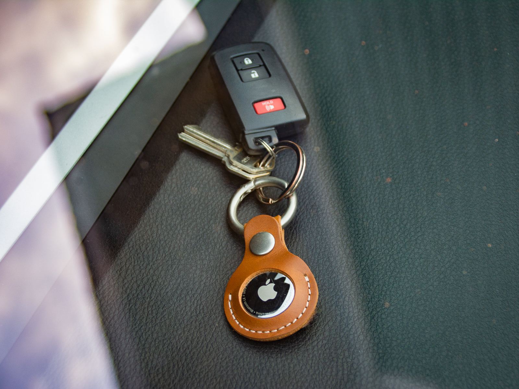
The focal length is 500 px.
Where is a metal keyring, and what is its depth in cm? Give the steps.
Pixel: (249, 189)
Opposite edges: (227, 208), (295, 193)
Size in pixels = sqrt((295 - 227)^2 + (208 - 193)^2) = 70 px
True size ≈ 3.3 cm
Distance = focal length * true size / size in pixels = 500 * 3.3 / 70 = 23.6 cm
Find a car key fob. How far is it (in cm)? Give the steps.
Pixel: (257, 95)
Opposite edges: (231, 47), (281, 137)
Size in pixels = sqrt((281 - 231)^2 + (137 - 47)^2) = 103 px
True size ≈ 5.4 cm
Distance = focal length * true size / size in pixels = 500 * 5.4 / 103 = 26.2 cm
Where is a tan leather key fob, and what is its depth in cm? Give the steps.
Pixel: (269, 285)
Opposite edges: (267, 216), (271, 339)
Size in pixels = sqrt((271 - 267)^2 + (339 - 216)^2) = 123 px
True size ≈ 5.3 cm
Distance = focal length * true size / size in pixels = 500 * 5.3 / 123 = 21.5 cm
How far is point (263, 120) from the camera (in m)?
0.253
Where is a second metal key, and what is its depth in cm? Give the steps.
Pixel: (226, 153)
Opposite edges: (184, 131), (268, 175)
Size in pixels = sqrt((268 - 184)^2 + (175 - 131)^2) = 95 px
True size ≈ 4.8 cm
Distance = focal length * true size / size in pixels = 500 * 4.8 / 95 = 25.3 cm
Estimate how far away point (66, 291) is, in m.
0.225
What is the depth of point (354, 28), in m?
0.297
